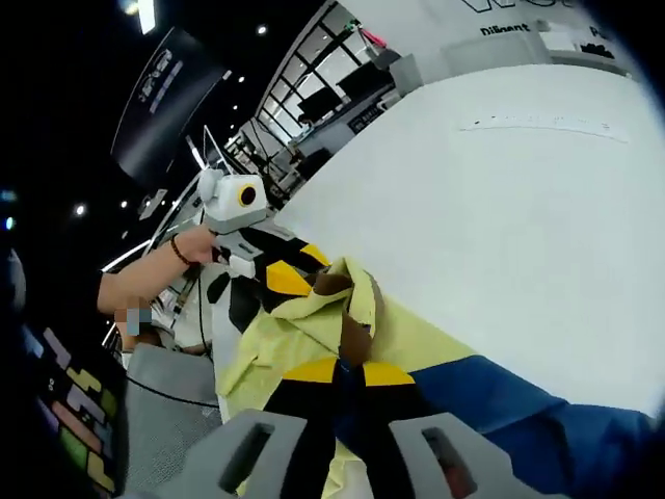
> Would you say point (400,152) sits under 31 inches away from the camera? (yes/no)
Yes
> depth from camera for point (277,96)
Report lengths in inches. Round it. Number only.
163
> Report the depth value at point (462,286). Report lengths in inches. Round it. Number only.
6
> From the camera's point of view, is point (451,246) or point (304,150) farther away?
point (304,150)
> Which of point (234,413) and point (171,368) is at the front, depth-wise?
point (234,413)
